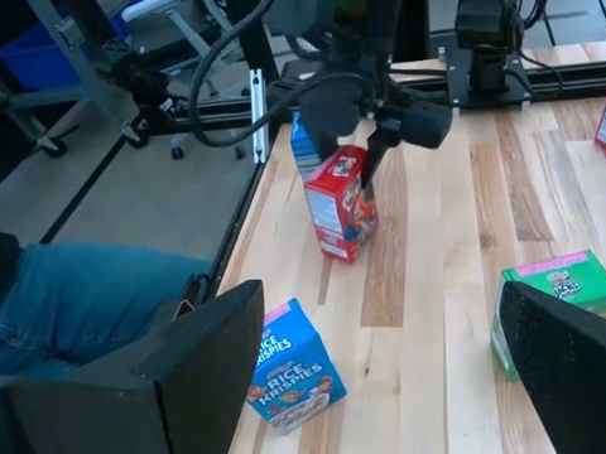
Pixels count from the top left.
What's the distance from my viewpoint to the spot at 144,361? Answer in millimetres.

66 millimetres.

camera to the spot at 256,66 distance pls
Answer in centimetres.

68.8 centimetres.

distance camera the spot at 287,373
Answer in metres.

0.326 metres.

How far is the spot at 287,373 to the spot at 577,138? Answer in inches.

20.6 inches.

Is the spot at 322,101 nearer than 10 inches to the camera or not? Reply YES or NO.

NO.

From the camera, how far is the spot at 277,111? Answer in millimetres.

397 millimetres.

